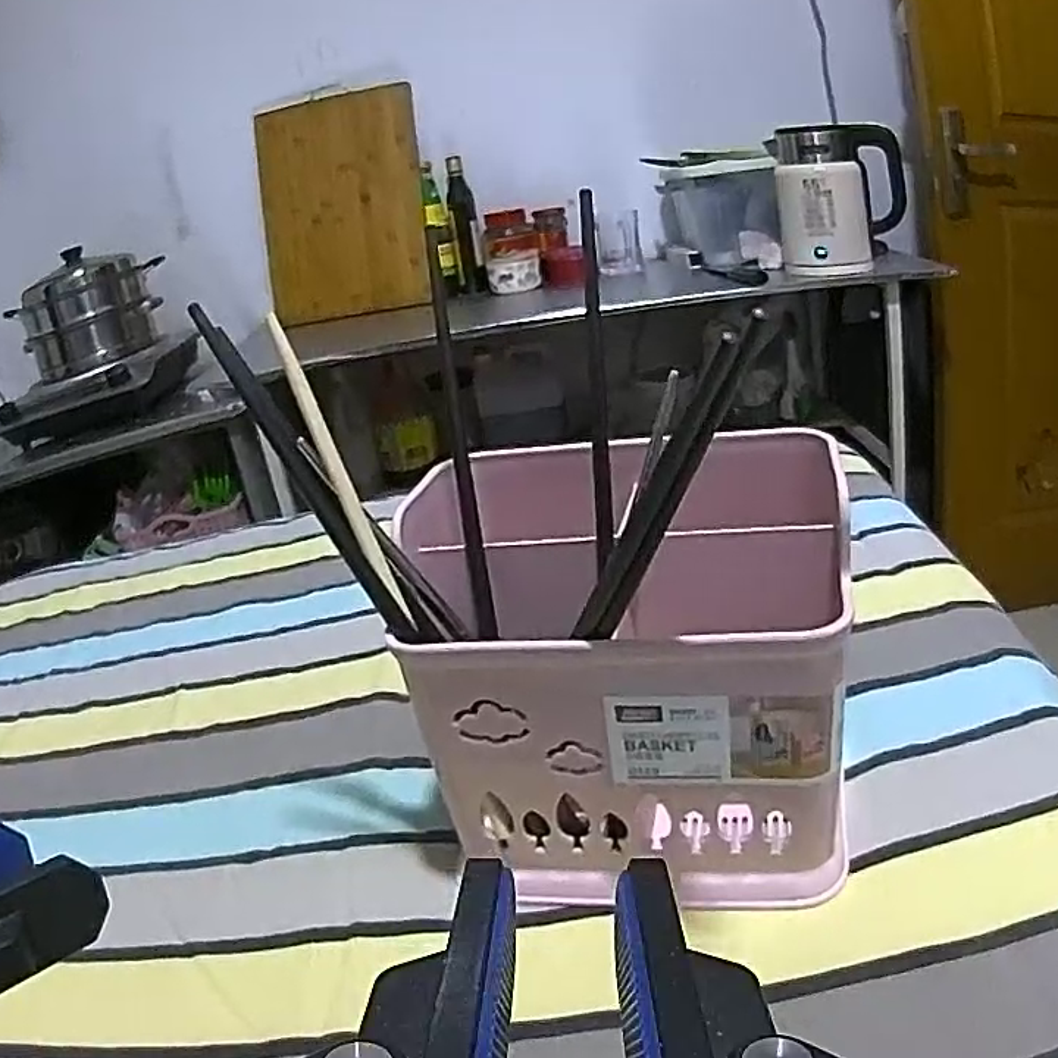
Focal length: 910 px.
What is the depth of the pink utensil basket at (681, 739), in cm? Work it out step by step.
True size ≈ 13.6 cm
Opposite edges: (401, 667), (845, 667)
Size in pixels = 845 - 401 = 444 px
Distance = focal length × true size / size in pixels = 910 × 13.6 / 444 = 27.9 cm
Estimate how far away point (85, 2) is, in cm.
125.8
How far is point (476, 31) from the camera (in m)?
1.396
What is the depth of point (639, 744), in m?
0.279
